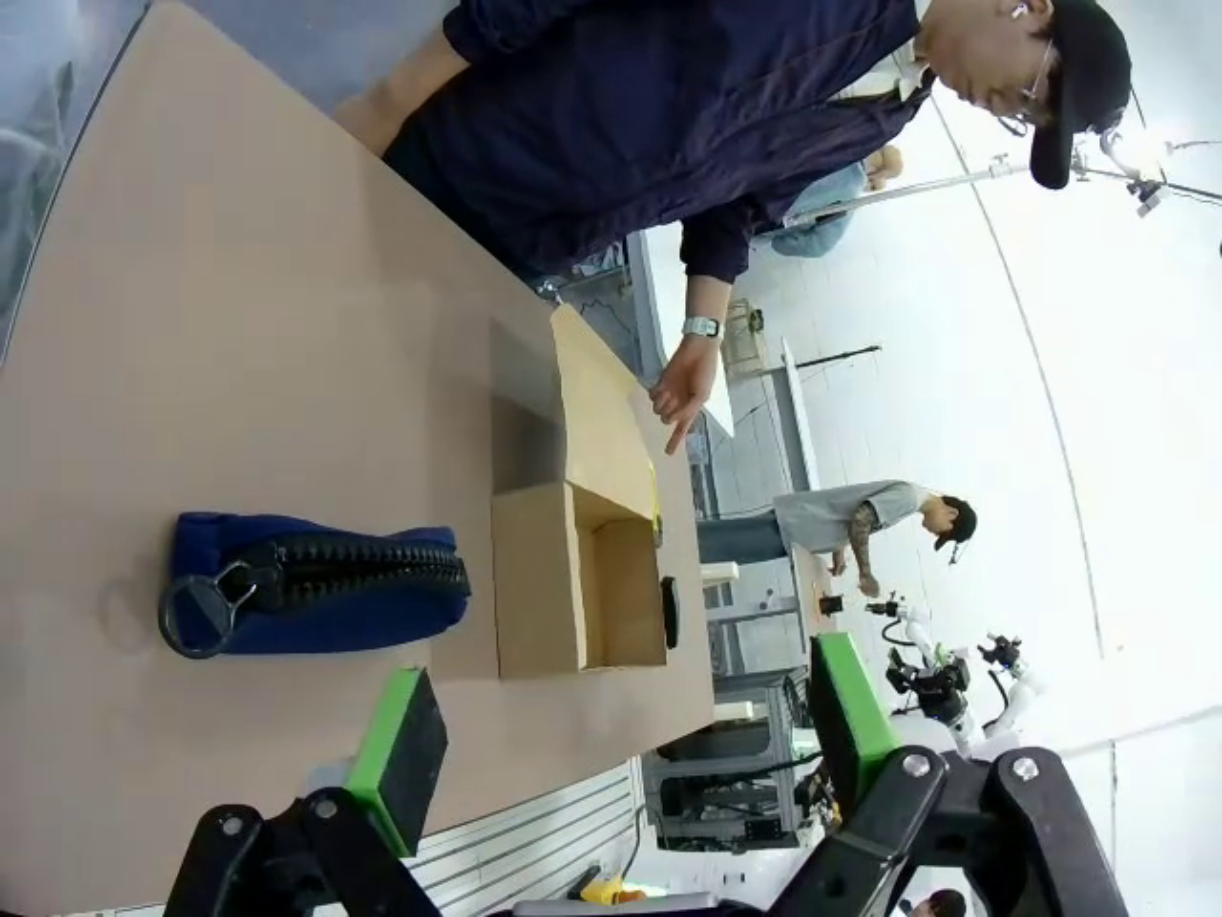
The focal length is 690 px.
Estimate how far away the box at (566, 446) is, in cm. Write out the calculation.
Actual span ≈ 36.3 cm
Edge pixels: (556, 313), (583, 671)
Span in pixels = sqrt((583 - 556)^2 + (671 - 313)^2) = 359 px
Depth = focal length * actual span / span in pixels = 690 * 36.3 / 359 = 69.8 cm
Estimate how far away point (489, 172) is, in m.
0.729
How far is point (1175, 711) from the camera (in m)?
2.944
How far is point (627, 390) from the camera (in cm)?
88.8
